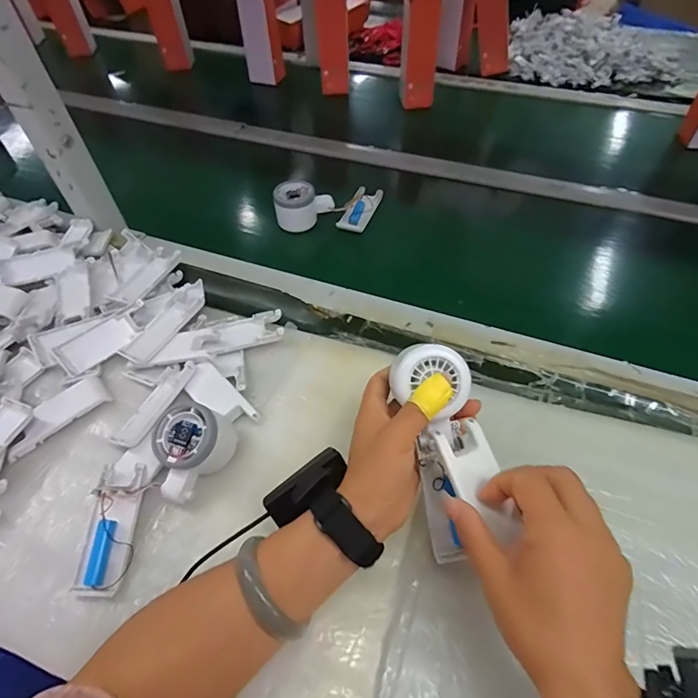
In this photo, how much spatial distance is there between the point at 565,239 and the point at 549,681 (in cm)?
118.5

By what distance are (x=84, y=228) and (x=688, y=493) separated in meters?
0.744

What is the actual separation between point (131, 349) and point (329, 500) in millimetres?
301

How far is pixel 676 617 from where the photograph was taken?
1.110 ft

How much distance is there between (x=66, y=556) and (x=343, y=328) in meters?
0.342

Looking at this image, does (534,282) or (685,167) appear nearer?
(685,167)

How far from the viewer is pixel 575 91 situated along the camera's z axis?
0.909 meters

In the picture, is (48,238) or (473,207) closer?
(48,238)

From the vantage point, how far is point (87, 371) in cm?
48.1

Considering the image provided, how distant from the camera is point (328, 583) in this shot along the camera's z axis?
0.993 feet

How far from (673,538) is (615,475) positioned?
0.062m

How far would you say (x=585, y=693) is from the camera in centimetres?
21.9

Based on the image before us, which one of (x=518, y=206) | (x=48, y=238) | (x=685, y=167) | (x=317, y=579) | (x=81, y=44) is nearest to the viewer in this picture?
(x=317, y=579)

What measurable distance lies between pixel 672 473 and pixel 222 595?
394 millimetres

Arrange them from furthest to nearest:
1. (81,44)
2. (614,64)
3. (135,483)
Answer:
(81,44)
(614,64)
(135,483)

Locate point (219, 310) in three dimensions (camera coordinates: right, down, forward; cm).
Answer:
(-15.7, -4.6, 53.8)

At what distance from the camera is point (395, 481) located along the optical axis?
309 mm

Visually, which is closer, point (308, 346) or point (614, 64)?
point (308, 346)

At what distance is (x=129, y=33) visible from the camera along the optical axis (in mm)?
1239

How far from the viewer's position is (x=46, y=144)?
1.703ft

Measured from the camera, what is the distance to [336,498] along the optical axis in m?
0.312

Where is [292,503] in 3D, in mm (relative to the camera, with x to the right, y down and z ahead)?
(-42, 116, 332)

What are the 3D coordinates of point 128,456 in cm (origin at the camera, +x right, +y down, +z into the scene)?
(-20.8, 10.2, 41.9)
